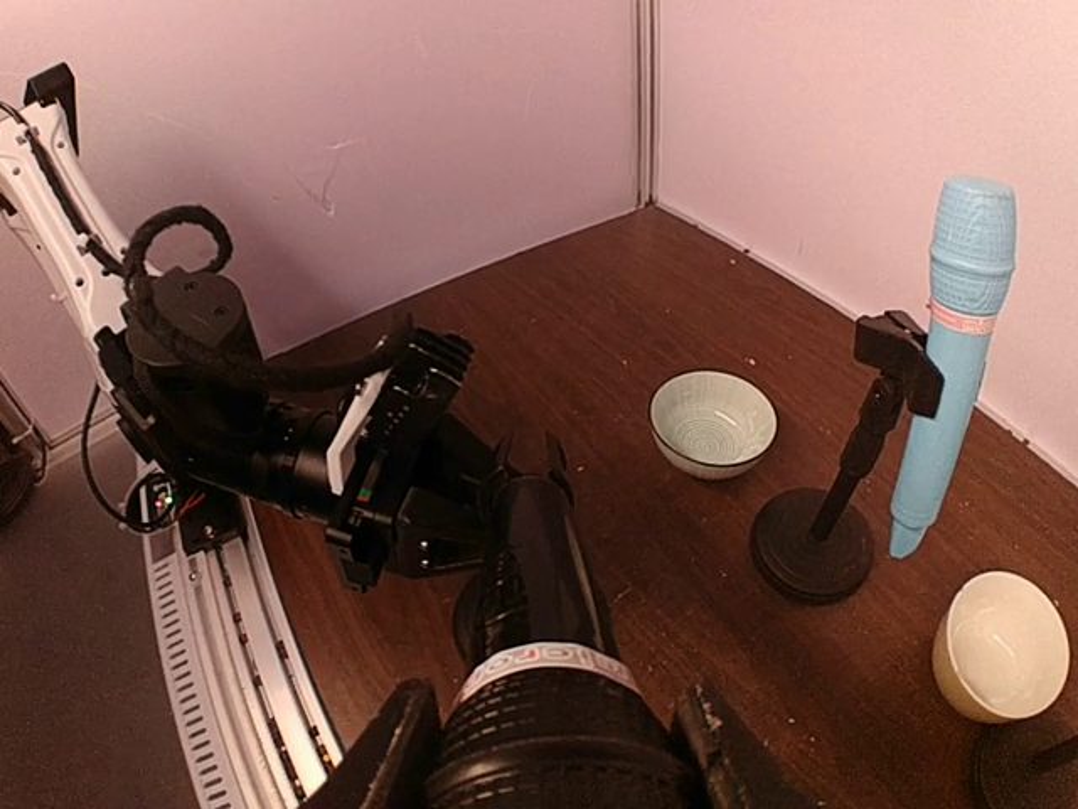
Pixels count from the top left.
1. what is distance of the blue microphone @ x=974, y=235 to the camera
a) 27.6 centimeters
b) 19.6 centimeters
b) 19.6 centimeters
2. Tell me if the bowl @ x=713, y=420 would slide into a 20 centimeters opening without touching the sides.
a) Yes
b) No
a) Yes
